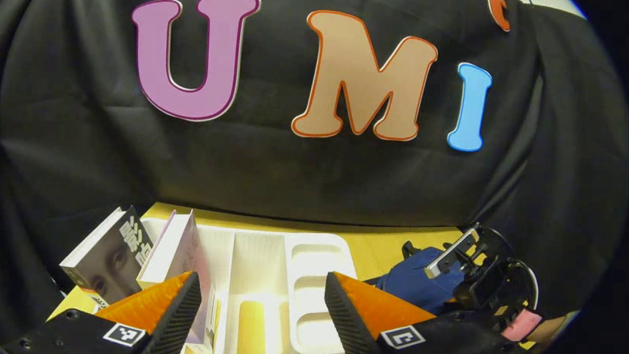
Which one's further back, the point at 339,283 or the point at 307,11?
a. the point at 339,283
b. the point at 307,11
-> b
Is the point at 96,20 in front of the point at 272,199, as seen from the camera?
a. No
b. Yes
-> b
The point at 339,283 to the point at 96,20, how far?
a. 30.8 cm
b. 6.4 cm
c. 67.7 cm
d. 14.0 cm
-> c
